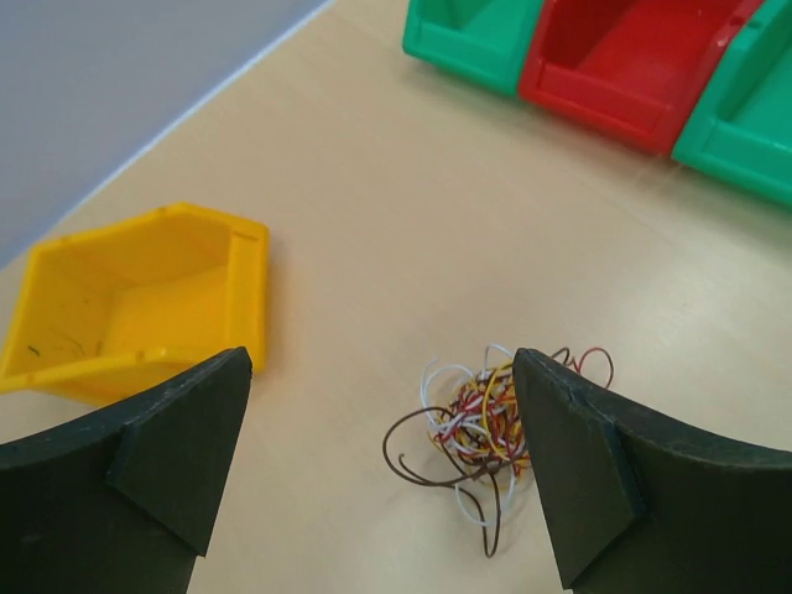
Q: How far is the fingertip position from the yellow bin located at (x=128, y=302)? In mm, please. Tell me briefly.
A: Measured at the fingertips, my distance to the yellow bin located at (x=128, y=302) is 358 millimeters.
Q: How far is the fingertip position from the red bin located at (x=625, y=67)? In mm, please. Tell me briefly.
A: Measured at the fingertips, my distance to the red bin located at (x=625, y=67) is 349 millimeters.
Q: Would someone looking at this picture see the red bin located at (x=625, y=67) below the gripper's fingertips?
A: No.
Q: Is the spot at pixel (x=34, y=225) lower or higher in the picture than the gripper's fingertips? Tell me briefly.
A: The spot at pixel (x=34, y=225) is higher in the picture.
